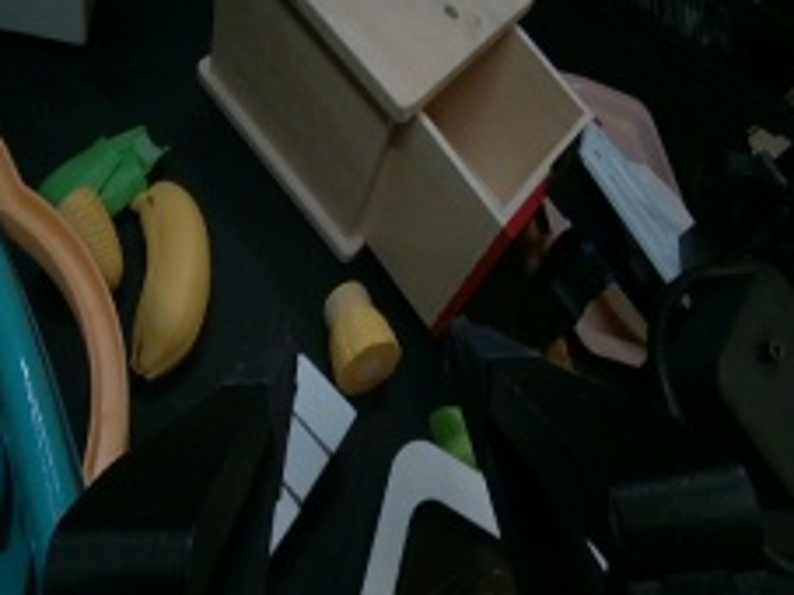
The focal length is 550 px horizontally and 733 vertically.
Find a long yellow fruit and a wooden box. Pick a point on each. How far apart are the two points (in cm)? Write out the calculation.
Long yellow fruit: pixel (176, 295), depth ≈ 27.3 cm
Wooden box: pixel (369, 43), depth ≈ 27.0 cm
Offset across the image ≈ 13.4 cm
Depth offset = 27.3 - 27.0 = 0.3 cm
Distance = sqrt(offset across the image^2 + depth offset^2) = sqrt(13.4^2 + 0.3^2) = 13.4 cm
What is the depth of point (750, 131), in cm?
57.9
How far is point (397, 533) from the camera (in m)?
0.257
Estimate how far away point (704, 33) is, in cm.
62.4
